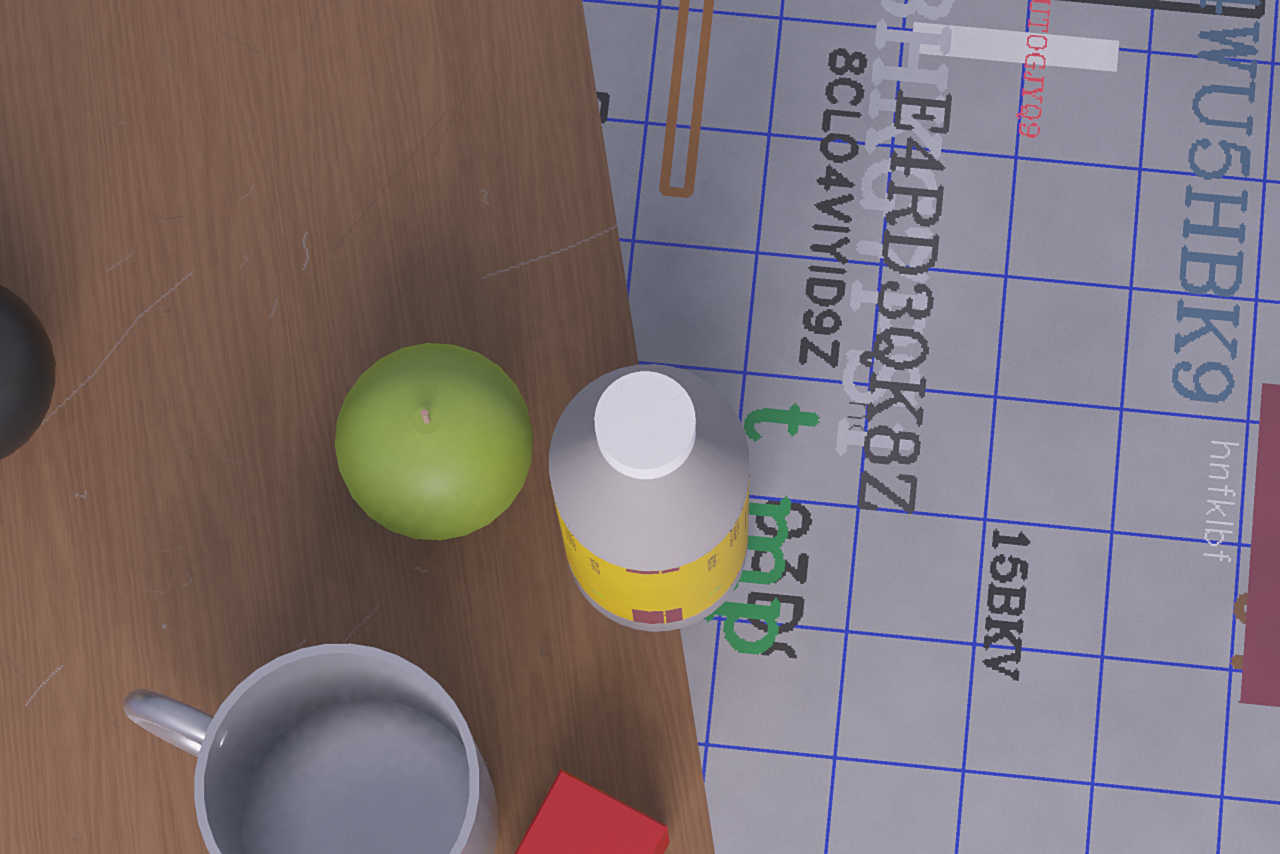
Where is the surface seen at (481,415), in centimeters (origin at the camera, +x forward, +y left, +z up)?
(120.7, 5.3, 0.4)

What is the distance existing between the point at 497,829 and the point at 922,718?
149 millimetres

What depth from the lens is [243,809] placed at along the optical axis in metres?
1.232

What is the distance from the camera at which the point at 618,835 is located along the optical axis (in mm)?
1185

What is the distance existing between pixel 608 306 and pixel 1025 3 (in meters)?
0.186

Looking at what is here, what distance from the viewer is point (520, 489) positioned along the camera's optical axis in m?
1.232

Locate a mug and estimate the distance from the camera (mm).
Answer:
[332, 759], 1236 mm

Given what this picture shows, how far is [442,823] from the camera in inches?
48.41

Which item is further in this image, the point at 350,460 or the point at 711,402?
the point at 350,460

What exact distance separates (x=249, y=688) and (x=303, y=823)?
9.6 centimetres

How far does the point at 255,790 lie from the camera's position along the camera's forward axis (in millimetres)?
1234

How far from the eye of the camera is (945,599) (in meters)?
1.248

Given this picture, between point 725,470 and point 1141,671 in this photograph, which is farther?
point 1141,671

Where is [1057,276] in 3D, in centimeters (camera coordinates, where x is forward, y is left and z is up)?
(127.4, -14.6, 5.3)

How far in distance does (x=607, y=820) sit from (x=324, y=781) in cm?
10.8

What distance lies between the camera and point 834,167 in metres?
1.285

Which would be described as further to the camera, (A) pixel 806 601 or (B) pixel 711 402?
(A) pixel 806 601

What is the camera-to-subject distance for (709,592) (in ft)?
3.966
